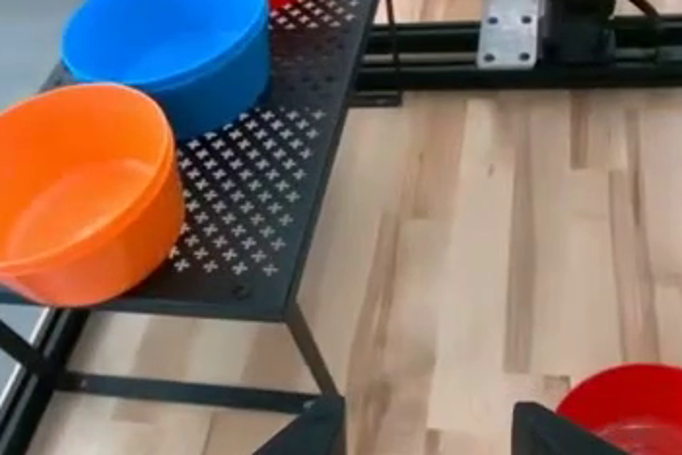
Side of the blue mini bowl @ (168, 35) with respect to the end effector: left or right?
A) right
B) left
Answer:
B
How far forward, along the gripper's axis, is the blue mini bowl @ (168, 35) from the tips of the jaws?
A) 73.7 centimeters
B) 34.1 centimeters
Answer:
B
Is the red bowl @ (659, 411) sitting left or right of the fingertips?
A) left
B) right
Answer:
B
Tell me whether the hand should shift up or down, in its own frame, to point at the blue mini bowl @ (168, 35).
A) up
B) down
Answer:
A
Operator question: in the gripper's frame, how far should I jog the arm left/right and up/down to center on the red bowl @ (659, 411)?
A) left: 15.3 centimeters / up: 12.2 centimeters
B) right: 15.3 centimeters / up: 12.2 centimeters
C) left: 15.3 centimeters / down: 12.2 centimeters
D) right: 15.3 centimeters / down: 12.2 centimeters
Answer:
D
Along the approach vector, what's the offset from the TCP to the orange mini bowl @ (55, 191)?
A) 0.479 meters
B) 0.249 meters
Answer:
B
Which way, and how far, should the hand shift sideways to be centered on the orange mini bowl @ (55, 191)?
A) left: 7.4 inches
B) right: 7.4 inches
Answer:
A
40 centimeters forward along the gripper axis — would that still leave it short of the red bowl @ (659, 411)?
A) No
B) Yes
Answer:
A
